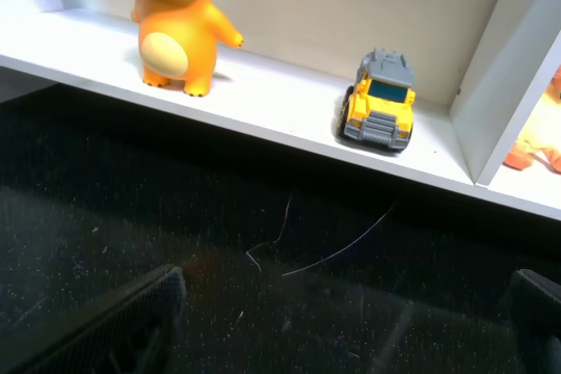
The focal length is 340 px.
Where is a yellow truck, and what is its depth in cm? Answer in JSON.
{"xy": [377, 110], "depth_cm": 27.8}
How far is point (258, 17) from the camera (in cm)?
43.2
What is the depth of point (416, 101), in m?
0.444
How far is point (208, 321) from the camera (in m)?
0.239
